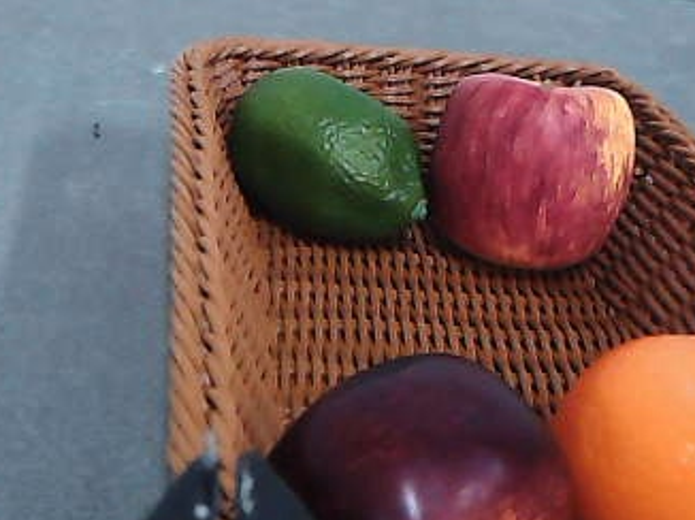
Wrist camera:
Q: Tell me if the green lime-like fruit near 331,154 would slide into a 10 centimetres opening without touching the sides. (Y/N)
A: Y.
Q: Before I go further, how long is the green lime-like fruit near 331,154?
A: Lengthwise, the green lime-like fruit near 331,154 comes in at around 8.4 centimetres.
Q: checking depth order, the dark red fruit near 433,480 or the green lime-like fruit near 331,154 nearer the camera?
A: In the comparison between the dark red fruit near 433,480 and the green lime-like fruit near 331,154, the closer to the camera is the dark red fruit.
Q: Which of the red apple and the brown wicker basket is at the front, depth-wise?
A: Comparing how far the red apple and the brown wicker basket are from the camera, the nearer is the brown wicker basket.
Q: distance between the red apple near 534,169 and the green lime-like fruit near 331,154?
A: The straight-line distance between the red apple and the green lime-like fruit near 331,154 is 7.0 centimetres.
